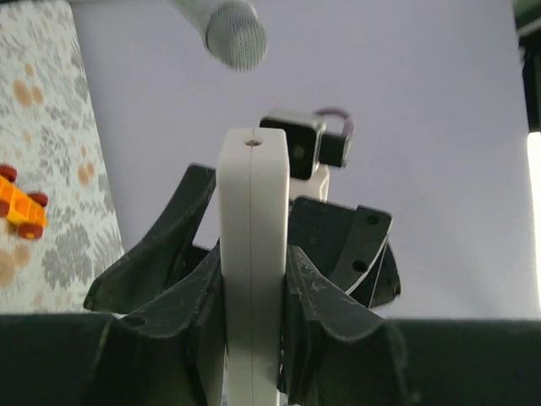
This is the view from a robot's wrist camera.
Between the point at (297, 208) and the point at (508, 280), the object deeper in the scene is the point at (508, 280).
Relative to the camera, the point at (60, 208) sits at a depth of 57.5cm.
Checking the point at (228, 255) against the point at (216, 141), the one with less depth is the point at (228, 255).
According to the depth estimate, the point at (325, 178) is 26.1cm from the camera.
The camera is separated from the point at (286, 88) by 80.3cm.
